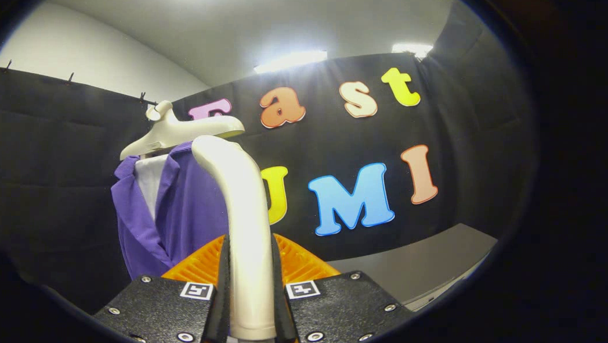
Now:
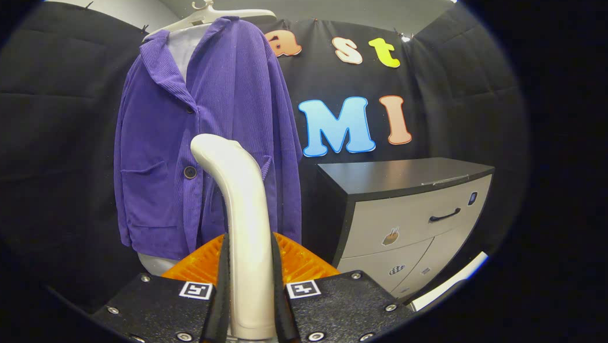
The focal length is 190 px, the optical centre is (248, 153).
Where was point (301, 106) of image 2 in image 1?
[311, 185]
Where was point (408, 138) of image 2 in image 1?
[433, 191]
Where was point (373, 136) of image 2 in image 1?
[392, 205]
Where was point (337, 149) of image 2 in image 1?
[351, 225]
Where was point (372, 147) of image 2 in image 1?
[390, 217]
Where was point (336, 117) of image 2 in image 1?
[350, 192]
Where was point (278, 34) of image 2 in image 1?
[277, 93]
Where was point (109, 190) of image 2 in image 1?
hidden
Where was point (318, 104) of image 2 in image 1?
[329, 180]
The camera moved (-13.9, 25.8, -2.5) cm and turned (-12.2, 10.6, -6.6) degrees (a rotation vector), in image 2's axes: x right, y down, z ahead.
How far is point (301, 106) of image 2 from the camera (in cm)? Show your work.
Same point in image 1: (311, 185)
Lens distortion: too large to triangulate
Estimated depth ≈ 86.9 cm
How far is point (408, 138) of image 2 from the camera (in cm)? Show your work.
Same point in image 1: (433, 191)
Lens distortion: too large to triangulate
Estimated depth ≈ 71.4 cm
